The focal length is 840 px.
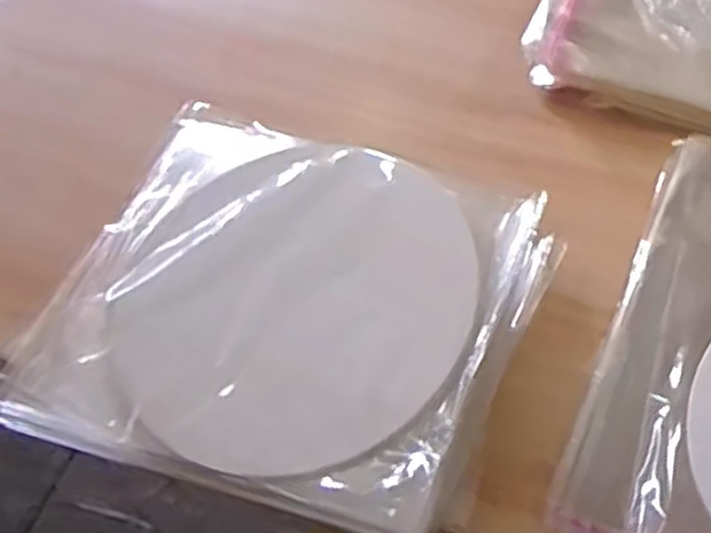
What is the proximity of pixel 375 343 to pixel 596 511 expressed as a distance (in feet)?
0.606

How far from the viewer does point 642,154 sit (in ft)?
2.148

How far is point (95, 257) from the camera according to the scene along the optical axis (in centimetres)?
62.8

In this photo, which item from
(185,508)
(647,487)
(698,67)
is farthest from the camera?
(185,508)

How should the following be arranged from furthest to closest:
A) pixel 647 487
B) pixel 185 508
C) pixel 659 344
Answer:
pixel 185 508 > pixel 659 344 > pixel 647 487

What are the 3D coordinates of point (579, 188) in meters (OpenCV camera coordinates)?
(0.181, -0.063, 0.652)

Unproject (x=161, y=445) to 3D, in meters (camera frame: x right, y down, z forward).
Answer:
(-0.113, 0.109, 0.560)

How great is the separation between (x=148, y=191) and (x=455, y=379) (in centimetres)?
27.6

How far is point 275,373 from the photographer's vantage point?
1.836 ft

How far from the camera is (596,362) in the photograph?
582mm

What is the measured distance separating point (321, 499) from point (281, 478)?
0.092ft

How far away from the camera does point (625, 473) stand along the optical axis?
0.549 metres

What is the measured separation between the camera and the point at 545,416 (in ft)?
1.902

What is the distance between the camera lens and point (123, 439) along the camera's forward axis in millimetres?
567

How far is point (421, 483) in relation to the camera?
1.637ft

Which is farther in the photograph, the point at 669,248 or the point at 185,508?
the point at 185,508

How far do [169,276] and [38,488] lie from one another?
96.9 centimetres

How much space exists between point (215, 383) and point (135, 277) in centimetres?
10.8

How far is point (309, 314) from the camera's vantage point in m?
0.570

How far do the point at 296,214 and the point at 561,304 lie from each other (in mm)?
198

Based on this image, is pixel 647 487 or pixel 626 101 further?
pixel 626 101

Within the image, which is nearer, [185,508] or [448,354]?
[448,354]

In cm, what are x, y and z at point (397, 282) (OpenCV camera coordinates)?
(3.0, 1.0, 56.3)
